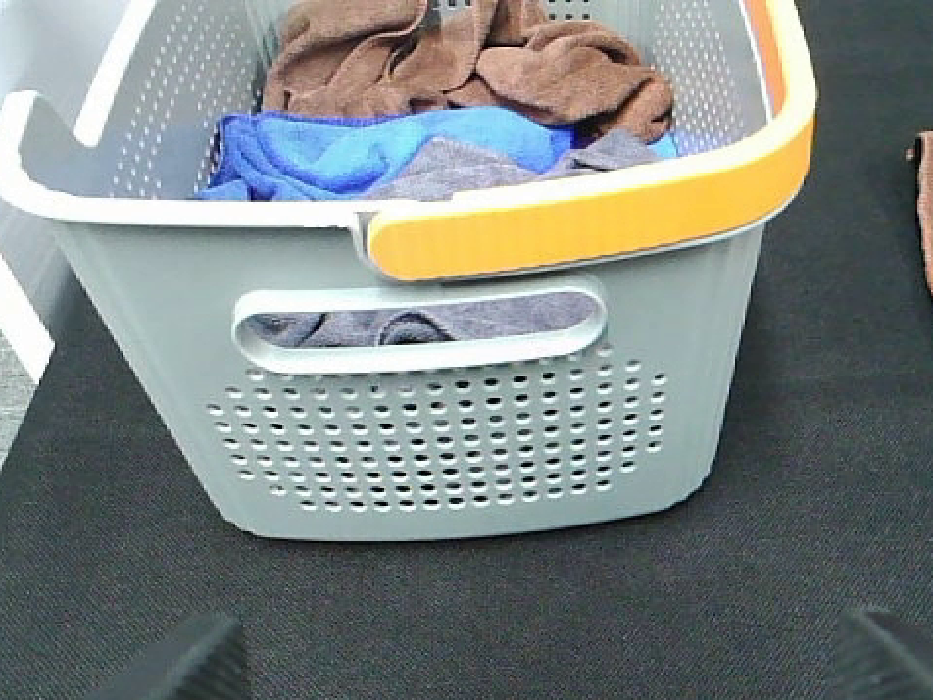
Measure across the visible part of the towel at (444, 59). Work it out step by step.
True size: about 22.3 cm
Endpoints: (280, 42), (664, 82)
Size in pixels = sqrt((664 - 280)^2 + (82 - 42)^2) = 386 px
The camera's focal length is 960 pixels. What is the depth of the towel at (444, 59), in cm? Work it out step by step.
Distance from the camera = focal length * true size / size in pixels = 960 * 22.3 / 386 = 55.5 cm
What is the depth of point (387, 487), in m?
0.392
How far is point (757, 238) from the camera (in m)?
0.328
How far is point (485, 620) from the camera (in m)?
0.406
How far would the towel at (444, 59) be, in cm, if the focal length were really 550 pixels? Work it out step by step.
Distance from the camera = focal length * true size / size in pixels = 550 * 22.3 / 386 = 31.8 cm
